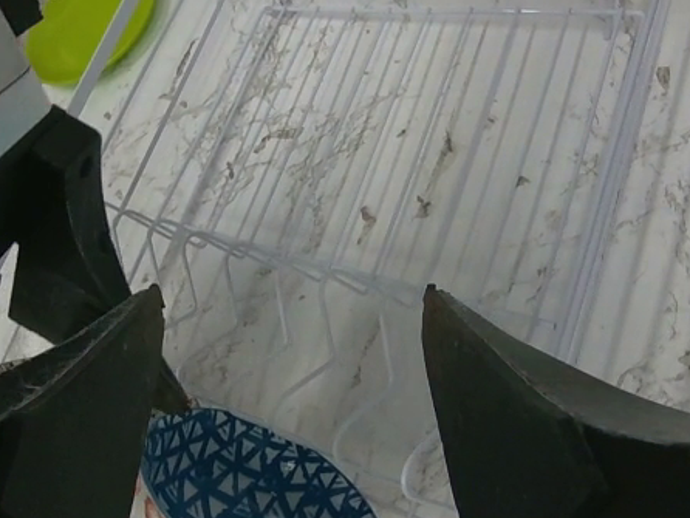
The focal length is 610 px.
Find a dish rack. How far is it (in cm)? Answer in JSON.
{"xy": [385, 102], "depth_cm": 41.5}
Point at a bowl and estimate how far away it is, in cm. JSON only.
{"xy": [242, 509], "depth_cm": 30.5}
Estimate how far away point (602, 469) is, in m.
0.062
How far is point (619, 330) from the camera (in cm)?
30.6
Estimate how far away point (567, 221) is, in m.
0.337
